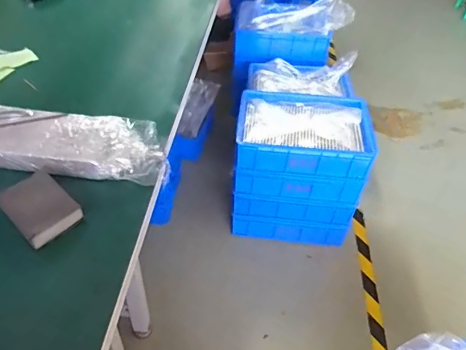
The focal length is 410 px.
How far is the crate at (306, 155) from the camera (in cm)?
131.4
